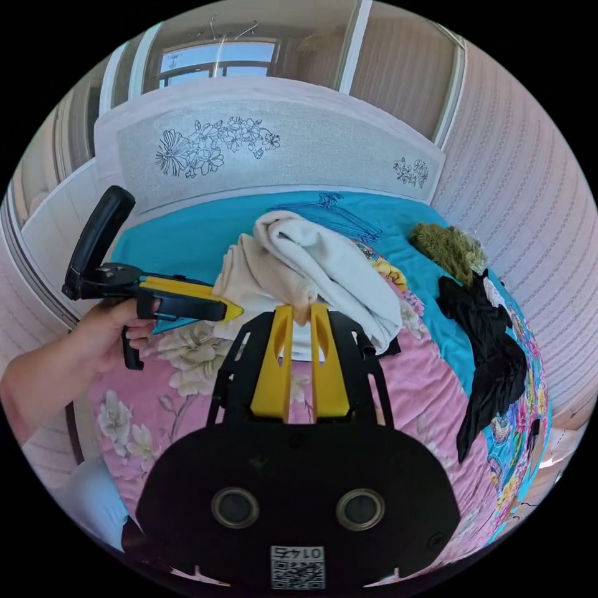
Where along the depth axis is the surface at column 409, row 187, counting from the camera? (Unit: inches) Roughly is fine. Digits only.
31
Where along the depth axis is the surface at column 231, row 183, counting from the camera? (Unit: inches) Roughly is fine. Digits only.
20
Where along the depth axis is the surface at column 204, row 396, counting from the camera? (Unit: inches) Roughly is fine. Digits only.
9
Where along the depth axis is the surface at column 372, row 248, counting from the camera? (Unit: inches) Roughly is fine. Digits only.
21
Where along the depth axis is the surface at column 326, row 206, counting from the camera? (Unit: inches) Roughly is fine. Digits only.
25
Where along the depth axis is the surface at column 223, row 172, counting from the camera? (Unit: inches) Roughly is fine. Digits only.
18
